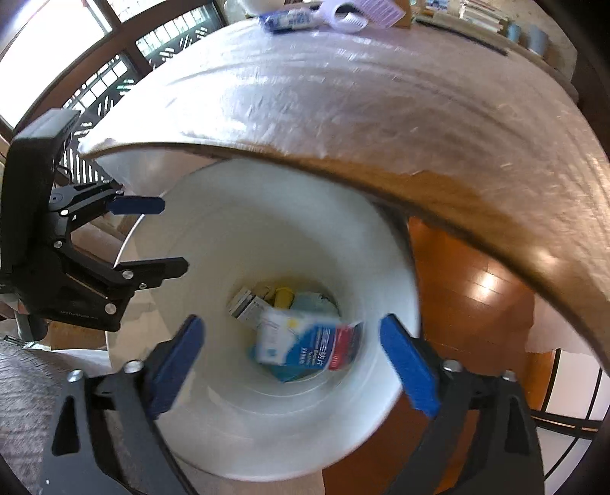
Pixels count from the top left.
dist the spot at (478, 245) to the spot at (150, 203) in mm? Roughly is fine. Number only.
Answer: 232
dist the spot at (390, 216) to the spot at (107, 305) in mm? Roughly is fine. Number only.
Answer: 181
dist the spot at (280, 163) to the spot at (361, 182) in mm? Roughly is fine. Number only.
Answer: 40
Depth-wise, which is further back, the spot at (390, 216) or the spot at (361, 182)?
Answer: spot at (390, 216)
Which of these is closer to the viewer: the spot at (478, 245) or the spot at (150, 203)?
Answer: spot at (478, 245)
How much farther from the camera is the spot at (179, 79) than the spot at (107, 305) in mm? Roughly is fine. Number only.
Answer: 103
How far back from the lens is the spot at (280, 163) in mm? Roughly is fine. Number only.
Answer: 107
